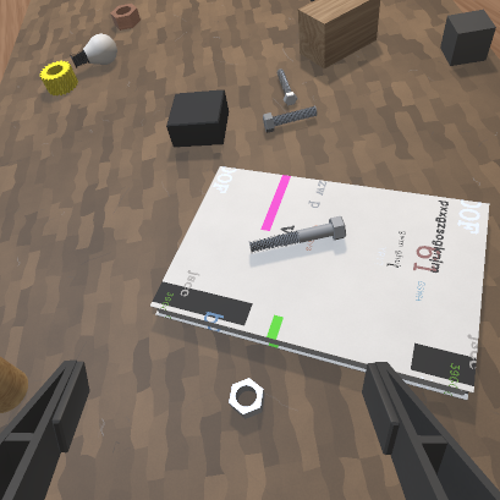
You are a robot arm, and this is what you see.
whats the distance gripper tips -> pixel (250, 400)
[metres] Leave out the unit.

0.133

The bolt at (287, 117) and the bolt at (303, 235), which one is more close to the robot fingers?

bolt at (303, 235)

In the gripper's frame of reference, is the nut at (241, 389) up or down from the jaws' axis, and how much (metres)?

0.093 down

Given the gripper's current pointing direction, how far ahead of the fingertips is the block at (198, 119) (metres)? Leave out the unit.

0.263

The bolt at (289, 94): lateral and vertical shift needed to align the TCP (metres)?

0.049 right; 0.019 up

